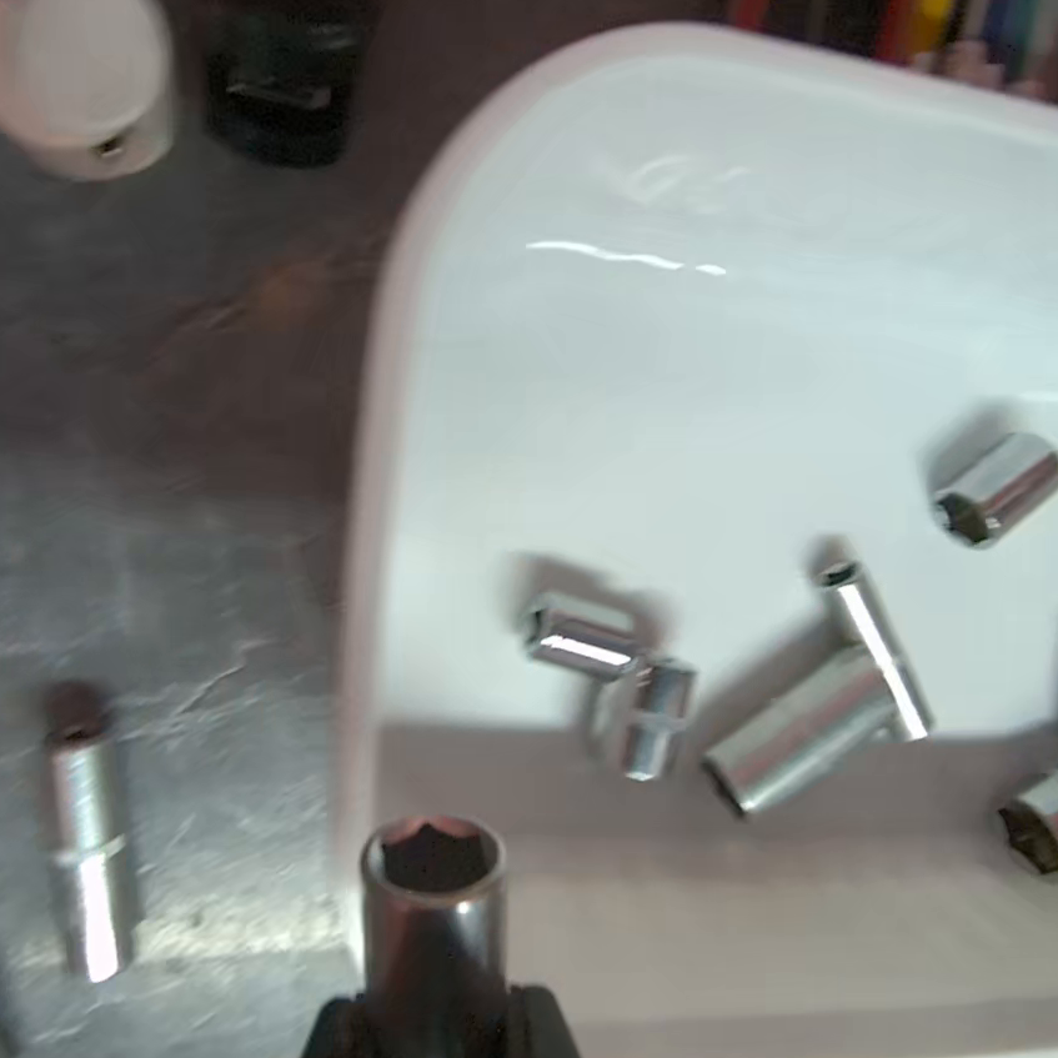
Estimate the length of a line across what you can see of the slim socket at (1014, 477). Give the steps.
True size ≈ 3.5 cm
Opposite edges: (948, 531), (1052, 447)
Apparent size = √((1052 − 948)² + (531 − 447)²) = 134 px
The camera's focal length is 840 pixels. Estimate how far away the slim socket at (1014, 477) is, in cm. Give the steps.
Distance = focal length × true size ÷ apparent size = 840 × 3.5 ÷ 134 = 21.9 cm
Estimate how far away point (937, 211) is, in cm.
16.8
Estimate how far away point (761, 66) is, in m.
0.126
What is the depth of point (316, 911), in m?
0.197
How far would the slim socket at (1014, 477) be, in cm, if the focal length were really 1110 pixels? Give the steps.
Distance = focal length × true size ÷ apparent size = 1110 × 3.5 ÷ 134 = 29.0 cm
